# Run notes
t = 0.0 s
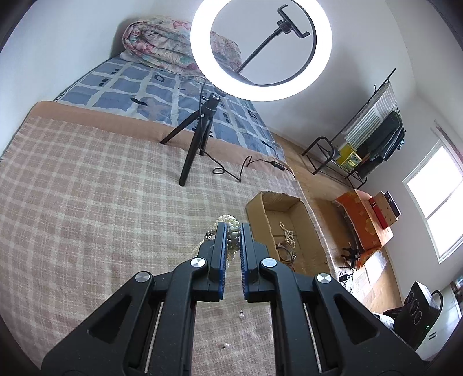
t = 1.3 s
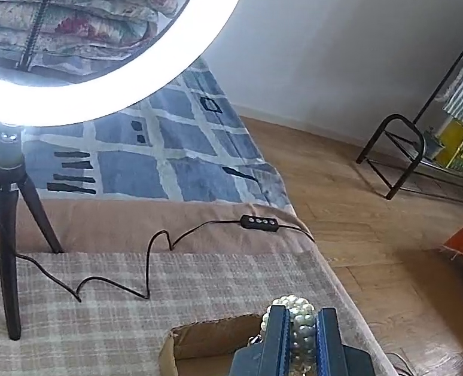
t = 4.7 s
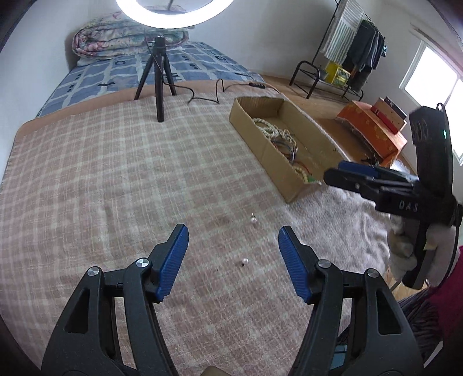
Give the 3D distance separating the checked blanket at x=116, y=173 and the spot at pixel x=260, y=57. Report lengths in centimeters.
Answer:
About 200.6 cm
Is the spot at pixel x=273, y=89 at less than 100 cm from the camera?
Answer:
Yep
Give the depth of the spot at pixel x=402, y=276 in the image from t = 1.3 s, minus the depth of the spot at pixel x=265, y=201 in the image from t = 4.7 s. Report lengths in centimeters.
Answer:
99.6 cm
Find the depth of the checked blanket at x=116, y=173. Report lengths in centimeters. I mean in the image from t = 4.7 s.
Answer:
About 25.7 cm
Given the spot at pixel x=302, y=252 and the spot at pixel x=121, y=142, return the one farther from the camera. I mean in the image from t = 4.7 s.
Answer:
The spot at pixel x=121, y=142
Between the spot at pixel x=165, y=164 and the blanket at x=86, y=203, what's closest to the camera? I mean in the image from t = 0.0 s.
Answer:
The blanket at x=86, y=203
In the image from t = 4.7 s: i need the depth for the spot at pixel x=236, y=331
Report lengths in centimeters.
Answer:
About 16.7 cm
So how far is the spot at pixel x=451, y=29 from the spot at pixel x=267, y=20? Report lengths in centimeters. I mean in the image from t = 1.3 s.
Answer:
About 119.4 cm
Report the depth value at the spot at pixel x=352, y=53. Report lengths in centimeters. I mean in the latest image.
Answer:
About 138.0 cm
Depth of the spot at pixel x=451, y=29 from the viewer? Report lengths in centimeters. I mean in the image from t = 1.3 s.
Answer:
About 180.9 cm
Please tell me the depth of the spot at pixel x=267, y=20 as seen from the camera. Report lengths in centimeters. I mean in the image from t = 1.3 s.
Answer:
About 155.4 cm
